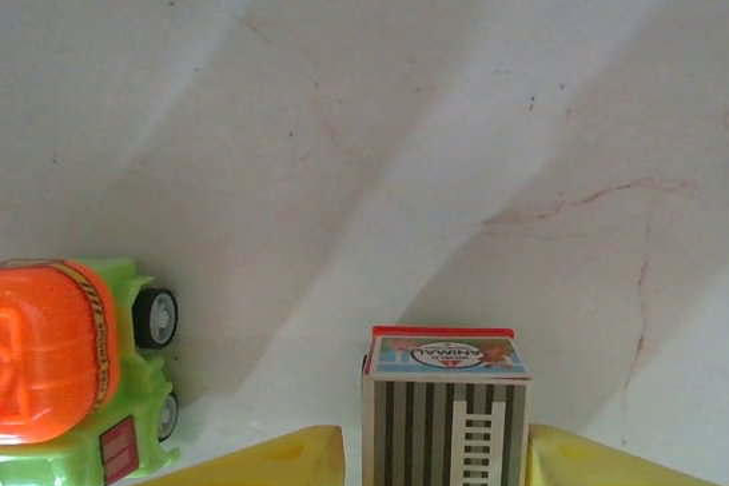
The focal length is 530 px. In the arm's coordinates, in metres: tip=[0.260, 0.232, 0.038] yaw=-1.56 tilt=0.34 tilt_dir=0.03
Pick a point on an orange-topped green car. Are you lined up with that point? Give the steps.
Orange-topped green car: pixel (67, 371)
Where the gripper would land: (432, 451)
Offset right in the image ≈ -0.059 m
Offset up in the image ≈ 0.018 m
Image right, in the arm's axes = (cos(yaw), sin(yaw)) = (cos(-1.56), sin(-1.56)) = (0.011, -1.000)
Image up, in the arm's axes = (-sin(yaw), cos(yaw)) = (1.000, 0.011)
Move = offset right · image right + offset up · image up = -0.059 · (0.011, -1.000) + 0.018 · (1.000, 0.011) = (0.017, 0.059) m
Goal = tip + move = (0.260, 0.232) + (0.017, 0.059) = (0.277, 0.291) m
Distance to move = √(0.017² + 0.059²) = 0.061 m
Lined up (within 0.02 m)? 0.061 ≥ 0.02, so no
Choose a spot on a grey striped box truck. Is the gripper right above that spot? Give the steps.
Grey striped box truck: pixel (443, 445)
Where the gripper would land: (432, 451)
Offset right in the image ≈ 0.002 m
Offset up in the image ≈ 0.008 m
Image right, in the arm's axes = (cos(yaw), sin(yaw)) = (cos(-1.56), sin(-1.56)) = (0.011, -1.000)
Image up, in the arm's axes = (-sin(yaw), cos(yaw)) = (1.000, 0.011)
Move = offset right · image right + offset up · image up = 0.002 · (0.011, -1.000) + 0.008 · (1.000, 0.011) = (0.008, -0.002) m
Goal = tip + move = (0.260, 0.232) + (0.008, -0.002) = (0.268, 0.230) m
Distance to move = √(0.008² + (-0.002)²) = 0.008 m
Lined up (within 0.02 m)? 0.008 < 0.02, so yes
